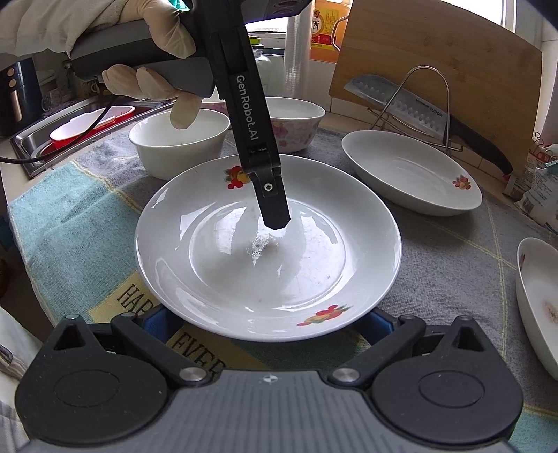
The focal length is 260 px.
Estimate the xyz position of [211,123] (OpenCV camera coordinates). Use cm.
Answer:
(-6.9, -13.3, 27.3)

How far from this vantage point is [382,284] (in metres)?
0.122

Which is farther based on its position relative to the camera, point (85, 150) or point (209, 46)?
point (85, 150)

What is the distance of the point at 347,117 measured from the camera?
47.3 centimetres

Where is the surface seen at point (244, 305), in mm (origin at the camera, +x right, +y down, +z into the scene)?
(-15, 37, 140)

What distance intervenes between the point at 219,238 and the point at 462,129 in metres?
0.368

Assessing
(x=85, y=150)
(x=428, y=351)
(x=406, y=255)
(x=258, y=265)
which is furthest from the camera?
(x=85, y=150)

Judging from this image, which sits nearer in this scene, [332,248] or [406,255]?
[332,248]

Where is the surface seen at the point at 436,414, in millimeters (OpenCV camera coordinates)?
(34, 36, 36)

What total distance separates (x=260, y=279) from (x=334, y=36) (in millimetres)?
495

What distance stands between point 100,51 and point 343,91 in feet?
1.201

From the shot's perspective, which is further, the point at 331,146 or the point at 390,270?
the point at 331,146

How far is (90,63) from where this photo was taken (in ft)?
0.394

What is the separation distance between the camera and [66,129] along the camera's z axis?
422 mm

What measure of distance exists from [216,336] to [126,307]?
0.066 meters

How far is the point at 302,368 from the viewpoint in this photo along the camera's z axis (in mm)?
129

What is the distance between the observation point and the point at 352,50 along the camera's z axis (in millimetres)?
330

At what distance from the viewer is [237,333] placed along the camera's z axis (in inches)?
3.81

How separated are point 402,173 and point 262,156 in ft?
0.803

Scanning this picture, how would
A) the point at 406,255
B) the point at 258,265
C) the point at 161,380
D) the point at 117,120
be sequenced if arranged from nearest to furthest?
the point at 161,380 < the point at 258,265 < the point at 406,255 < the point at 117,120

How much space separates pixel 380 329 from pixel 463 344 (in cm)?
3.8

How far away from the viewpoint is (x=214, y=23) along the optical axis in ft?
0.304

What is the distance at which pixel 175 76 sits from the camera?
142 millimetres
